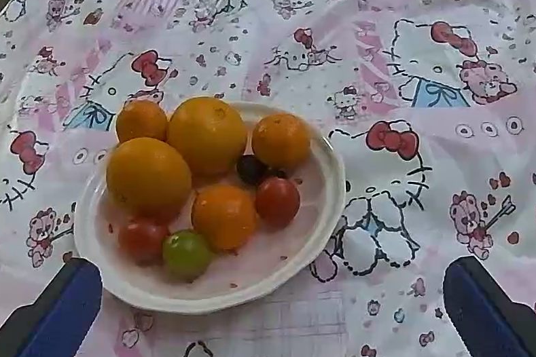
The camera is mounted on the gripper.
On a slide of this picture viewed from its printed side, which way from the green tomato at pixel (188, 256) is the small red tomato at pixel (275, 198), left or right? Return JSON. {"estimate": "right"}
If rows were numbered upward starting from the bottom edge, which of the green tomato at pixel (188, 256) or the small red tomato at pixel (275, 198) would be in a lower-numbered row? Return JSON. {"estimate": "the green tomato"}
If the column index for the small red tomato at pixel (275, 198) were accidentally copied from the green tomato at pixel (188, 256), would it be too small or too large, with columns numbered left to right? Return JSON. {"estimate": "too small"}
